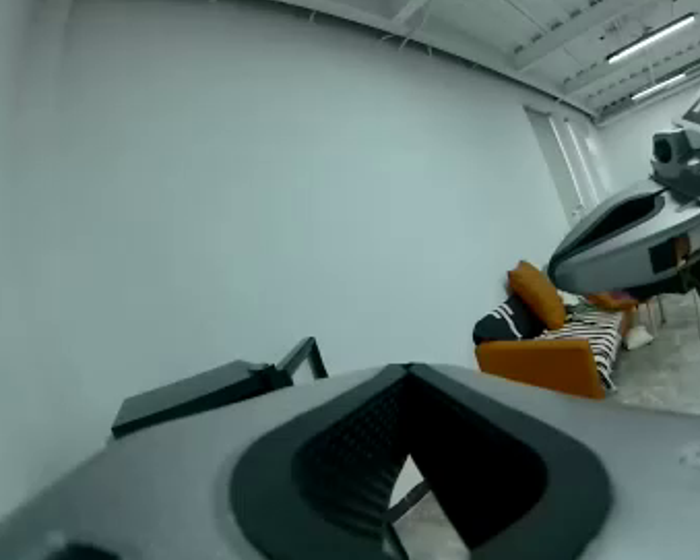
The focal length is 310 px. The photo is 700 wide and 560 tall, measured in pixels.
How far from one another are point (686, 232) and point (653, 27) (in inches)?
191.07

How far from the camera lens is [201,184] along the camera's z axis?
3.934ft

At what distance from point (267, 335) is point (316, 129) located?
40.92 inches

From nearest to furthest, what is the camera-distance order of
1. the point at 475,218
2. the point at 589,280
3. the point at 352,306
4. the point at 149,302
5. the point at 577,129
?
the point at 589,280
the point at 149,302
the point at 352,306
the point at 475,218
the point at 577,129

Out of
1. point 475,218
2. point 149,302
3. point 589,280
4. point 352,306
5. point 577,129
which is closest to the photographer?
point 589,280

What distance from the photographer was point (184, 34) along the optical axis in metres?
1.185

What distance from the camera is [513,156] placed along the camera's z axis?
249.1cm

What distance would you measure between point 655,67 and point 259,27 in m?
5.919

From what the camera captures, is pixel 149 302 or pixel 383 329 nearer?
pixel 149 302

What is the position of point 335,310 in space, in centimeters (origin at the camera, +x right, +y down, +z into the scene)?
(-6.6, 14.1, 143.3)

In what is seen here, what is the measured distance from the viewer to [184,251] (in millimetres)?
1141

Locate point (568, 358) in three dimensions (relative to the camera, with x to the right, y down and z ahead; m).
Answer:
(1.077, 0.442, 1.357)

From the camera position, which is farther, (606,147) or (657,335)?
(606,147)

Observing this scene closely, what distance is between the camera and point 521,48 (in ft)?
8.078

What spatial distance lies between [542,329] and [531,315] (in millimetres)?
125

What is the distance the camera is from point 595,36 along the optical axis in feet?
7.096

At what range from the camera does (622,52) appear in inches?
83.03

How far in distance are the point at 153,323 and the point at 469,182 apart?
2.066 meters

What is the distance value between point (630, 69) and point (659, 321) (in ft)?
13.653

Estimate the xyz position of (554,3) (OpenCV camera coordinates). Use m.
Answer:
(1.821, -2.468, 1.736)

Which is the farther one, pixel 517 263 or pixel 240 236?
pixel 517 263

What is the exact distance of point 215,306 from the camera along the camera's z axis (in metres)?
1.178

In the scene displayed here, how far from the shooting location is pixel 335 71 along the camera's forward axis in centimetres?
161.5
